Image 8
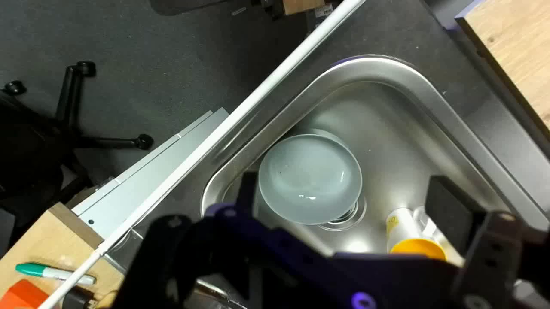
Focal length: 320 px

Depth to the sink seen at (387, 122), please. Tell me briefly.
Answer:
55.2cm or so.
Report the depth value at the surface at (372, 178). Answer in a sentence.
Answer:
The depth is 60.1cm.
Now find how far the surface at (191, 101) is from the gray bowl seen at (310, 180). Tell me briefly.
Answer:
Looks like 90.2cm.
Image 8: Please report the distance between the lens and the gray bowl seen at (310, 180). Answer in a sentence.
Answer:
It's 61.1cm away.
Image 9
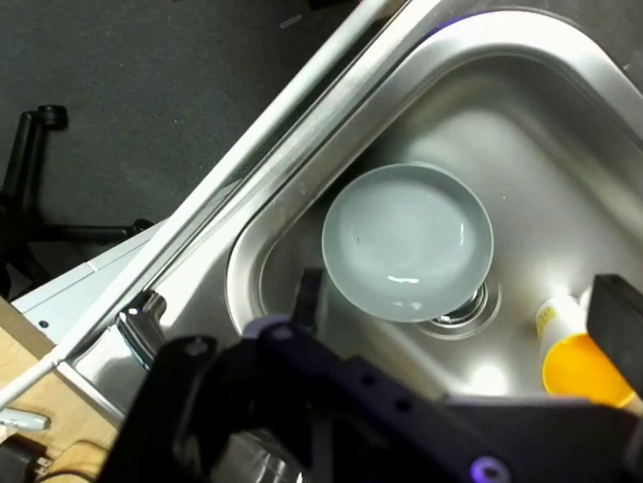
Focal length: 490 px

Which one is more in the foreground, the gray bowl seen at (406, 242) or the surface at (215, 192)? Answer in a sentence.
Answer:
That's the surface at (215, 192).
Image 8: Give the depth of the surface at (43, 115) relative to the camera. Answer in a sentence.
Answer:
It's about 142.9cm away.
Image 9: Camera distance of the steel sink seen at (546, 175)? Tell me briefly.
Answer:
Looks like 51.9cm.
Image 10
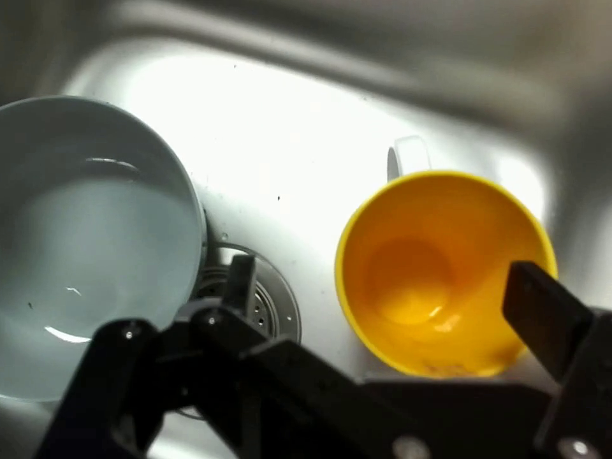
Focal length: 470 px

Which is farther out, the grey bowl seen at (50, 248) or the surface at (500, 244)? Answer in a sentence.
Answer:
That's the grey bowl seen at (50, 248).
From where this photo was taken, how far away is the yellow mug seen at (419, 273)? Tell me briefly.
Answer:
Looks like 32.0cm.
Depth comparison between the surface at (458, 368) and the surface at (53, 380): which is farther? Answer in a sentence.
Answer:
My answer is the surface at (53, 380).
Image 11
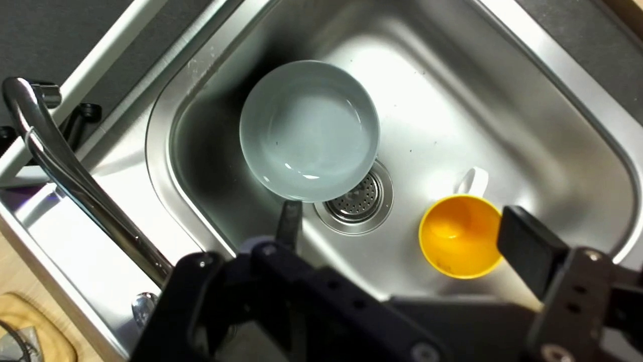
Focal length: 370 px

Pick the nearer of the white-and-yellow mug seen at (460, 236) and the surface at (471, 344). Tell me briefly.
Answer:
Going with the surface at (471, 344).
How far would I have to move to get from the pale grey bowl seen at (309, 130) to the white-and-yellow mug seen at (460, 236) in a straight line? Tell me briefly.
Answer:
~25.5cm
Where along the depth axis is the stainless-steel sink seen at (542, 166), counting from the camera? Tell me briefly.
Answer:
Depth: 46.8cm.
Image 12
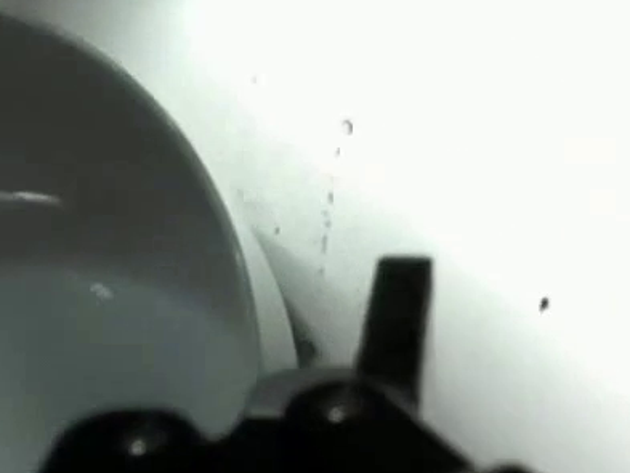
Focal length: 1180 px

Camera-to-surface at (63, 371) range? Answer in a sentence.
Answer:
It's roughly 29.0cm from the lens.
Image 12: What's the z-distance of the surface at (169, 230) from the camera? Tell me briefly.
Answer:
Depth: 28.5cm.
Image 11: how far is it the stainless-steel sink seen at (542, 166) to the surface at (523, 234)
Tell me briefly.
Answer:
Best guess: 38.7cm.
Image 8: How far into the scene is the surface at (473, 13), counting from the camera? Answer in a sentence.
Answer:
The depth is 35.0cm.
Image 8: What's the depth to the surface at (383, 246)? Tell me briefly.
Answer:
Maybe 65.2cm.
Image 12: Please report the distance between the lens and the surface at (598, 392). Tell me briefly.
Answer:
About 25.1cm.
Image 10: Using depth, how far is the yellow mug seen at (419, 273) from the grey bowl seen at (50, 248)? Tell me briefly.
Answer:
26.1cm or so.
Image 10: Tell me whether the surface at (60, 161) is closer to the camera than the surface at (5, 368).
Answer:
No.
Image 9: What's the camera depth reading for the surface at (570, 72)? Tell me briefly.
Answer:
35.6cm, roughly.
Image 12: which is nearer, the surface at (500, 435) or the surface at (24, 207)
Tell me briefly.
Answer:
the surface at (500, 435)
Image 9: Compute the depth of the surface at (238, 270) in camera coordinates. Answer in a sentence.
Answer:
That's 45.3cm.
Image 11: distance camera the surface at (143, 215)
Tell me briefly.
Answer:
41.5cm.
